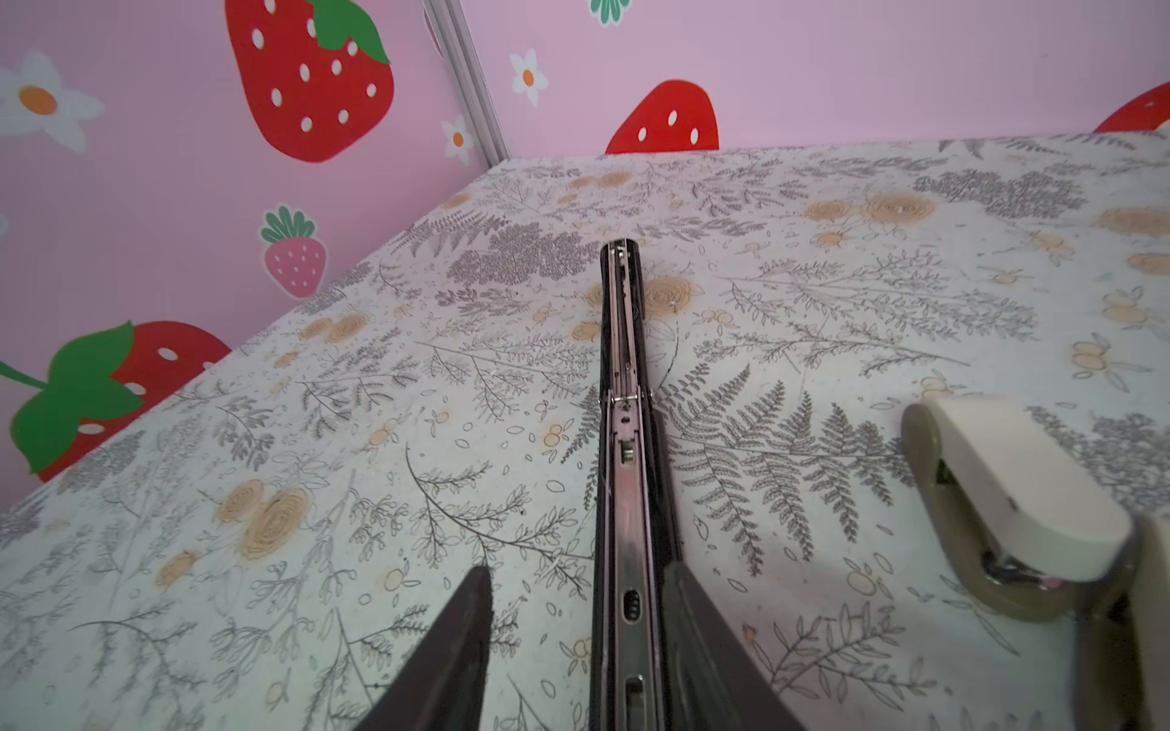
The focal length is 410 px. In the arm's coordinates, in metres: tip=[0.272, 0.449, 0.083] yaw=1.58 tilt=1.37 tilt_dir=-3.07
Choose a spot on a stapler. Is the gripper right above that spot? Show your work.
Stapler: at (623, 379)
Going straight down, the gripper lands at: (609, 652)
Gap right in the picture ≈ 0.014 m
Gap up in the picture ≈ 0.107 m
Picture right, in the arm's axes = (cos(yaw), sin(yaw)) = (cos(1.58), sin(1.58)) = (-0.009, 1.000)
Picture up, in the arm's axes = (-sin(yaw), cos(yaw)) = (-1.000, -0.009)
Move = gap right * picture right + gap up * picture up = 0.014 * (-0.009, 1.000) + 0.107 * (-1.000, -0.009) = (-0.107, 0.013) m
New position = tip + move = (0.272, 0.449) + (-0.107, 0.013) = (0.165, 0.462) m
Distance to move = sqrt((-0.107)^2 + 0.013^2) = 0.108 m
Lined up (within 0.02 m)? 0.108 >= 0.02, so no
